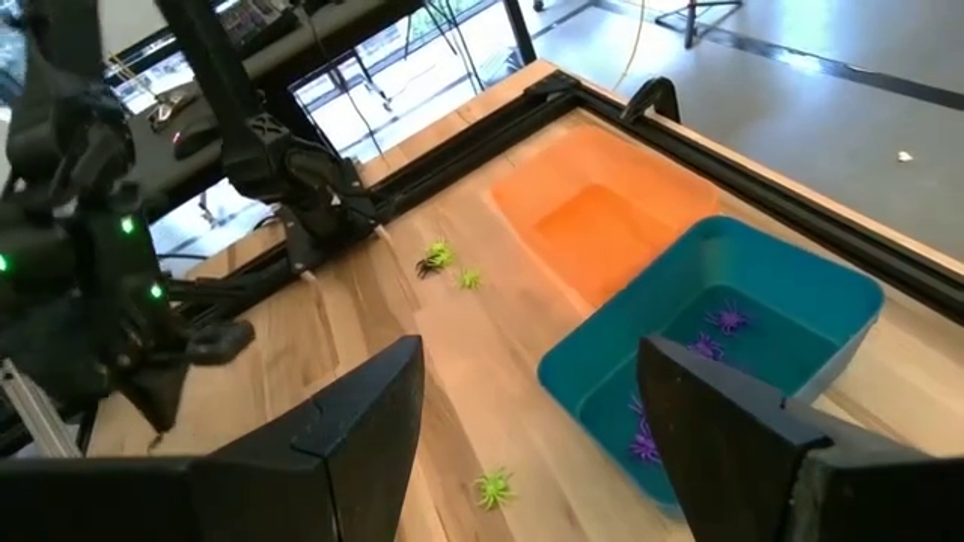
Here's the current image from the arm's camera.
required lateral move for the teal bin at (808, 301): Right.
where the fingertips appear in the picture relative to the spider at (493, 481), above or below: Above.
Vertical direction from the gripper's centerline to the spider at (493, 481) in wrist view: Down.
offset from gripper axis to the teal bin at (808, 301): 20.7 centimeters right; 8.2 centimeters down.
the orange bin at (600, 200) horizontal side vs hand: Right.
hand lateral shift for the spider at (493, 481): 1.0 centimeters left.
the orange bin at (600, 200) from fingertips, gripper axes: 10.3 centimeters right; 5.6 centimeters down; 41.0 centimeters forward.
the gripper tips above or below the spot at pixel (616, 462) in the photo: Above.
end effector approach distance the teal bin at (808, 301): 20.9 centimeters.
